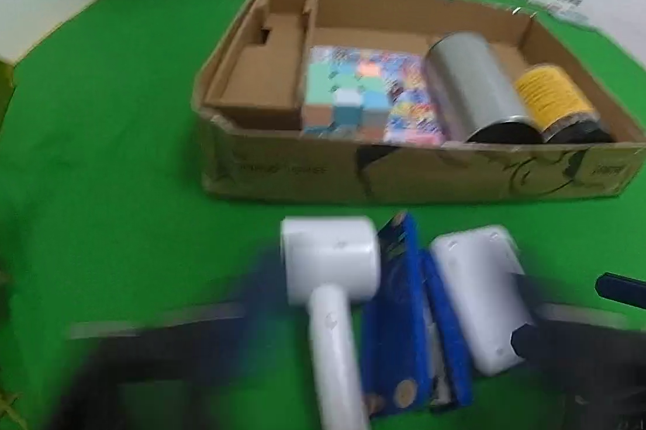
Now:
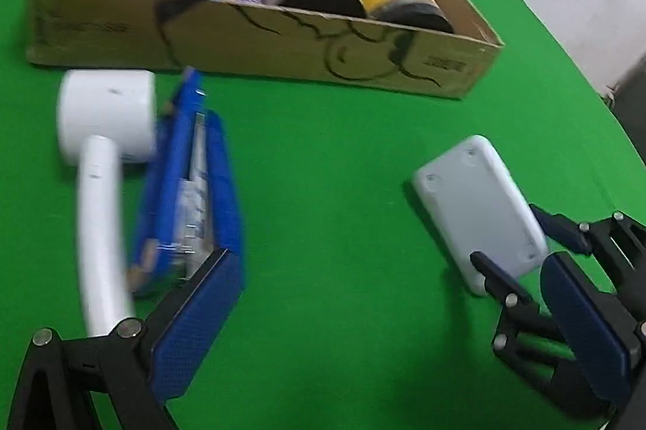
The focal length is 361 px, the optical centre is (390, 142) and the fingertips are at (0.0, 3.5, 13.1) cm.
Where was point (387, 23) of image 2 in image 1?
[562, 145]
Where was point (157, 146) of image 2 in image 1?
[378, 288]
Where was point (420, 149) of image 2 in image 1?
[599, 256]
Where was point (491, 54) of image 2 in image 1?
[645, 153]
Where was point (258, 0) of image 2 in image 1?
[440, 131]
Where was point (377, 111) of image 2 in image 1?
[553, 222]
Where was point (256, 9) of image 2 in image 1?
[451, 150]
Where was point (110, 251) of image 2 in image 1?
[356, 389]
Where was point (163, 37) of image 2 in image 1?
[361, 178]
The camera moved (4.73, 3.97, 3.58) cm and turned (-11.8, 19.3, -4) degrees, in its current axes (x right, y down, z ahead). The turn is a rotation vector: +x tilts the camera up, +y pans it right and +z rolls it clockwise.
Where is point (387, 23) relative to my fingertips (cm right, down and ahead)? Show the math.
Match in image 1: (562, 145)
Lens distortion: too large to triangulate
Depth by eye ≈ 26.0 cm
Right of the camera ≈ -0.2 cm
Down from the camera ≈ -8.9 cm
Offset = (right, down, depth) - fingertips = (-0.2, -8.9, 26.0) - (0.0, 3.5, 13.1) = (-0.2, -12.4, 12.9) cm
If I closed now, would that point be between the fingertips? no
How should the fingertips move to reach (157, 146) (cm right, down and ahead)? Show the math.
Match in image 1: (378, 288)
Lens distortion: too large to triangulate
Depth by eye ≈ 16.6 cm
Right of the camera ≈ -12.6 cm
Down from the camera ≈ 0.2 cm
Offset = (right, down, depth) - fingertips = (-12.6, 0.2, 16.6) - (0.0, 3.5, 13.1) = (-12.6, -3.3, 3.5) cm
If I closed now, would that point be between the fingertips? no
